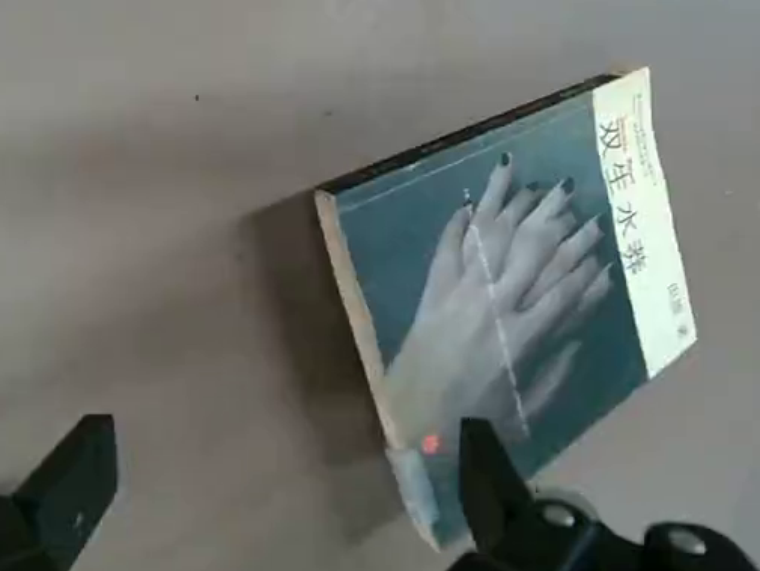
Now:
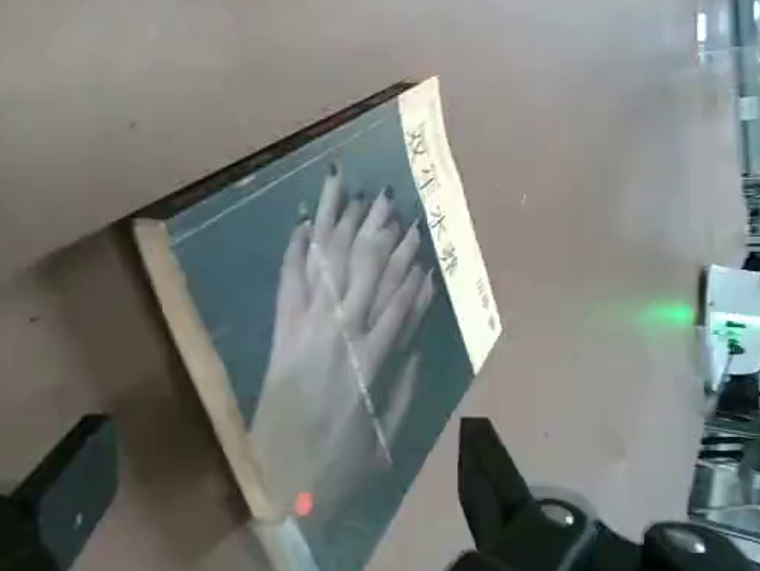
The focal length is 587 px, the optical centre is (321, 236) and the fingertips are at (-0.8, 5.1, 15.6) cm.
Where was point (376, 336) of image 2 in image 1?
[531, 318]
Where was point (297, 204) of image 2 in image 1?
[461, 189]
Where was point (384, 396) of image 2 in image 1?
[531, 374]
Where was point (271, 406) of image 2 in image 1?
[409, 357]
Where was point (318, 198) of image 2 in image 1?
[485, 185]
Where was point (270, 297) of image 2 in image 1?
[424, 266]
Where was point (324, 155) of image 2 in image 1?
[496, 147]
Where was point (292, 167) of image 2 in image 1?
[460, 156]
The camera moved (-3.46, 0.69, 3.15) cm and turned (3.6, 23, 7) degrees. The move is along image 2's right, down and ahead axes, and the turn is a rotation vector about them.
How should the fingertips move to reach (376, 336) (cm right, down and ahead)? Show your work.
Same point in image 1: (531, 318)
Lens distortion: small
Corrected for the turn = (531, 318) rotated by (-3.6, -23, -7) degrees = (298, 339)
Parallax in x = 298 - 376 = -78 px
Pixels from centre = 298 - 321 = -23 px
Depth = (focal length * move right - pixels from centre * move ahead) / parallax = (587 * (-3.46) - (-23) * 3.15) / (-78) = (-2031.02 - (-72.45)) / (-78) = -1958.57 / (-78) = 25.1 cm
Right of the camera = (x - centre x) * depth / focal length = (376 - 321) * 25.1 / 587 = 2.4 cm
Down from the camera = (y - centre y) * depth / focal length = (336 - 236) * 25.1 / 587 = 4.3 cm
From the fingertips = (right, down, depth) - fingertips = (2.4, 4.3, 25.1) - (-0.8, 5.1, 15.6) = (3.2, -0.8, 9.5) cm
Between the fingers? no
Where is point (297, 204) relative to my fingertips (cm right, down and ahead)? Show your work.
Same point in image 1: (461, 189)
Lens distortion: small
Corrected for the turn = (461, 189) rotated by (-3.6, -23, -7) degrees = (218, 225)
Parallax in x = 218 - 297 = -79 px
Pixels from centre = 218 - 321 = -103 px
Depth = (focal length * move right - pixels from centre * move ahead) / parallax = (587 * (-3.46) - (-103) * 3.15) / (-79) = (-2031.02 - (-324.45)) / (-79) = -1706.57 / (-79) = 21.6 cm
Right of the camera = (x - centre x) * depth / focal length = (297 - 321) * 21.6 / 587 = -0.9 cm
Down from the camera = (y - centre y) * depth / focal length = (204 - 236) * 21.6 / 587 = -1.2 cm
From the fingertips = (right, down, depth) - fingertips = (-0.9, -1.2, 21.6) - (-0.8, 5.1, 15.6) = (-0.1, -6.3, 6.0) cm
Between the fingers? no
